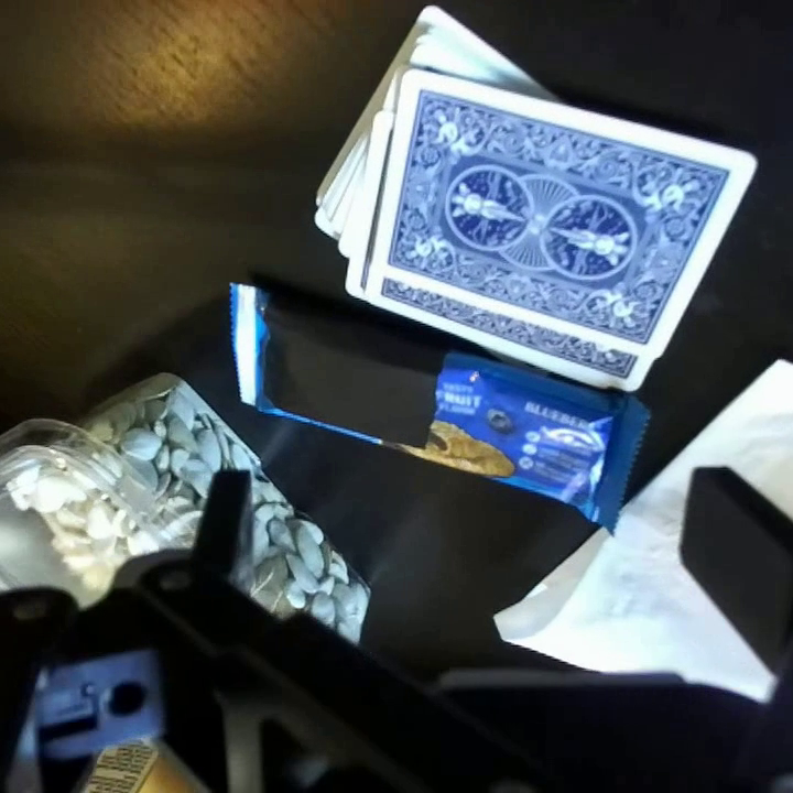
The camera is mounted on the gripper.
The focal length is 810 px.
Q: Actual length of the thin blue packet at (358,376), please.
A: ~5.5 in.
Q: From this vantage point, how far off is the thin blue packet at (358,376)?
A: ~10.8 in.
